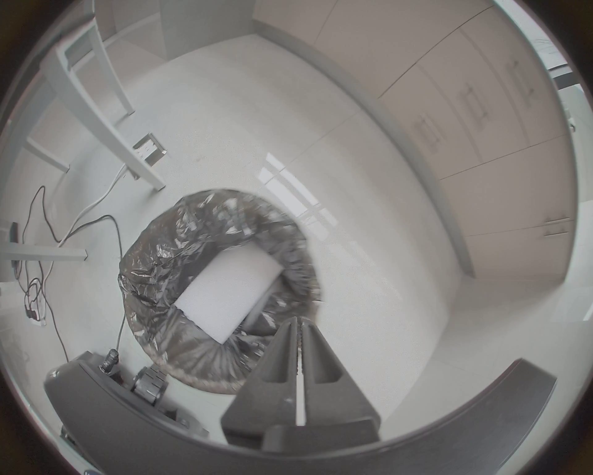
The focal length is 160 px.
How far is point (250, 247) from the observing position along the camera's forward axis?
258 millimetres

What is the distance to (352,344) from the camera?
1.549 feet

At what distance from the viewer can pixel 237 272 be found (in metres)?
0.242

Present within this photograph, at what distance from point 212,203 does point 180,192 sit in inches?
12.26

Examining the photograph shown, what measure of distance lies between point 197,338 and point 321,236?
15.26 inches

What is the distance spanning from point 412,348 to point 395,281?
411 mm

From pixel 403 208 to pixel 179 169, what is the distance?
0.823 meters

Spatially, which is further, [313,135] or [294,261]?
[313,135]

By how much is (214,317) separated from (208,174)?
357 mm

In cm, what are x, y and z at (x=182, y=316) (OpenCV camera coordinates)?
(-17.4, 12.0, 20.0)

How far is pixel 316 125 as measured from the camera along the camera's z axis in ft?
1.661

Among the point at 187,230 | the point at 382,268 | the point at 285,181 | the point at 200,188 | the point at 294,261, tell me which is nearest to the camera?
the point at 187,230

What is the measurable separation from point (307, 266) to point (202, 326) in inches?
7.42

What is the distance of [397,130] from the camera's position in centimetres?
57.1

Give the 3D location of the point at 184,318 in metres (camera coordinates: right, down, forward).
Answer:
(-0.171, 0.122, 0.201)

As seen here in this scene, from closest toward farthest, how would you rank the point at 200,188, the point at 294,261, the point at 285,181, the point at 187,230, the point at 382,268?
the point at 187,230, the point at 294,261, the point at 200,188, the point at 285,181, the point at 382,268

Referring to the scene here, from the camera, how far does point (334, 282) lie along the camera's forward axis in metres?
0.470

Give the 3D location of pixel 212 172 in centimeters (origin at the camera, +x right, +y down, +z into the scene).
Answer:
(-22.8, -18.0, 38.7)

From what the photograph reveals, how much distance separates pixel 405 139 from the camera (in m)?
0.575

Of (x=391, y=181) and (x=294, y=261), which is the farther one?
(x=391, y=181)

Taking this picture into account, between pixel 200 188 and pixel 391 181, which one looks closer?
pixel 200 188

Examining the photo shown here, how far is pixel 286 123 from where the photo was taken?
1.542 ft

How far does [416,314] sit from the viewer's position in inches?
23.38
